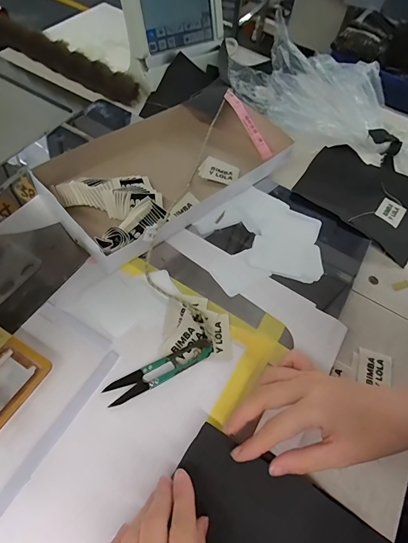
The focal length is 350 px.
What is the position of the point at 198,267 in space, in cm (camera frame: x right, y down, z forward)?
(-0.6, -0.5, 39.6)

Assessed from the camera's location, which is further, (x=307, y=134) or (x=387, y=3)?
(x=387, y=3)

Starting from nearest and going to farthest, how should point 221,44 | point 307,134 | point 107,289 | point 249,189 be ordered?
point 107,289
point 249,189
point 307,134
point 221,44

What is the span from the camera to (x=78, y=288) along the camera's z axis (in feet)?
1.200

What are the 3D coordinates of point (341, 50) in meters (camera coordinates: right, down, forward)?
(0.682, -1.100, 1.725)

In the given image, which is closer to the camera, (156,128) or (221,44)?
(156,128)

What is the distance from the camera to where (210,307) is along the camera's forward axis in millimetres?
366

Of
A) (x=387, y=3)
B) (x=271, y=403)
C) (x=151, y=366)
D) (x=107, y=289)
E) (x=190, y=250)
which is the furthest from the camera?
(x=387, y=3)

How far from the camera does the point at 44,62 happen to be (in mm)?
585

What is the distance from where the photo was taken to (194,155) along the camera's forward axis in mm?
486

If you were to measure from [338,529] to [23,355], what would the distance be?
0.311m

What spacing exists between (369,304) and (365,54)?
70.88 inches

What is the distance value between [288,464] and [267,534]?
77 millimetres

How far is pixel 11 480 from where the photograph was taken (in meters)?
0.276

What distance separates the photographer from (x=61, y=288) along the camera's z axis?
0.364 m

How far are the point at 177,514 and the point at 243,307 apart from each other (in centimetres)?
19.9

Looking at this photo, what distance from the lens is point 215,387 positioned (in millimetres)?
329

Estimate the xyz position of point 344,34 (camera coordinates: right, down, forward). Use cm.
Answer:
(69.1, -116.2, 170.7)

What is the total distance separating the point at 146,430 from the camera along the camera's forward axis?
30.2 centimetres

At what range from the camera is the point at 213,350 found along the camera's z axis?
346mm

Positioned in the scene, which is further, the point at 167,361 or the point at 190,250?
the point at 190,250

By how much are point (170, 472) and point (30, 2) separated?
2.749m

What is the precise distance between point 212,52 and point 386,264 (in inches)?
17.01
